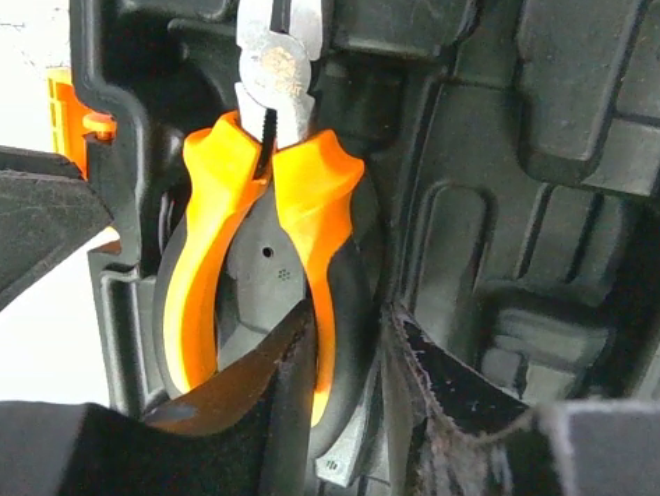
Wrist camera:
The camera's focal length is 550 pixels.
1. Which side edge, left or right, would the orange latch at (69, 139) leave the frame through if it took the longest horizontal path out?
right
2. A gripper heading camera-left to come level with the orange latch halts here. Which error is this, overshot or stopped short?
stopped short
